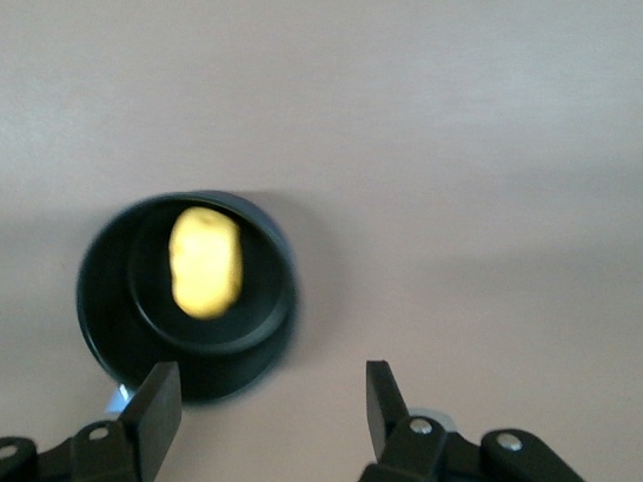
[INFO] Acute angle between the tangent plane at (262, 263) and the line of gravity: 85°
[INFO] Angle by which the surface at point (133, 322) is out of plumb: 8°
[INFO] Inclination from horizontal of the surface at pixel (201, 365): 77°
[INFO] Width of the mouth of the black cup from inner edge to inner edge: 16.1 centimetres
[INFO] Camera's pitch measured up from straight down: 11°
